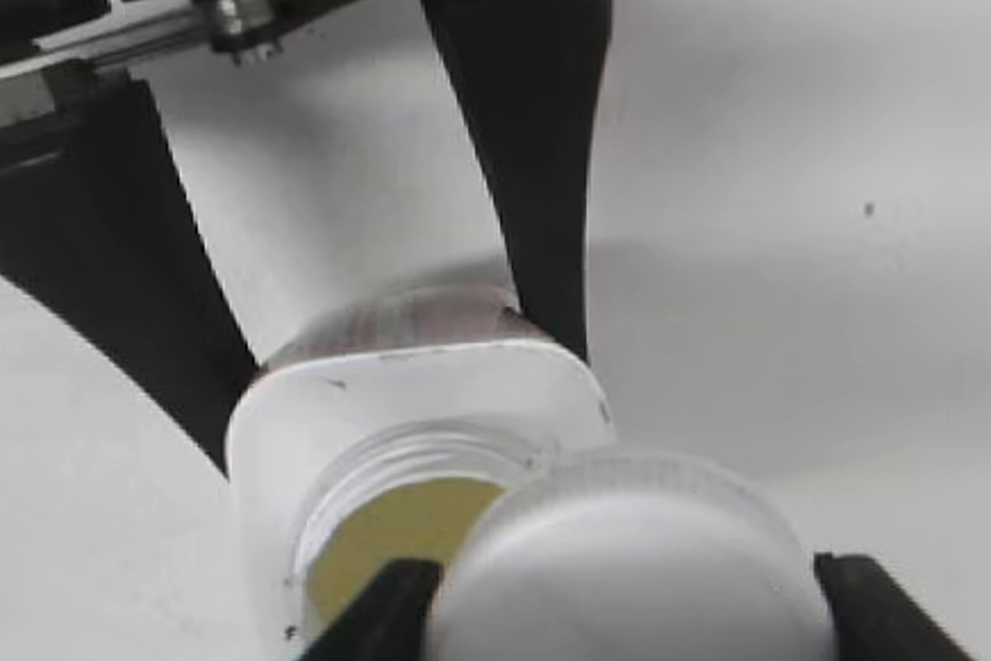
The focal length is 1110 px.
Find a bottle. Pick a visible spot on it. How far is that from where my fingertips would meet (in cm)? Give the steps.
Where the fingertips would meet: pixel (630, 644), depth ≈ 12.1 cm
Bottle: pixel (417, 405), depth ≈ 16.1 cm
Forward = object depth - fingertip depth = 16.1 - 12.1 = 4.0 cm
Right of the fingertips ≈ -3.1 cm
Down from the fingertips ≈ -2.6 cm
Distance = sqrt(forward^2 + right^2 + down^2) = sqrt(4.0^2 + (-3.1)^2 + (-2.6)^2) = 5.7 cm
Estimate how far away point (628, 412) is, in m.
0.271
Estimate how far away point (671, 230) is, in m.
0.264
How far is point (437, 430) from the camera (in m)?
0.159
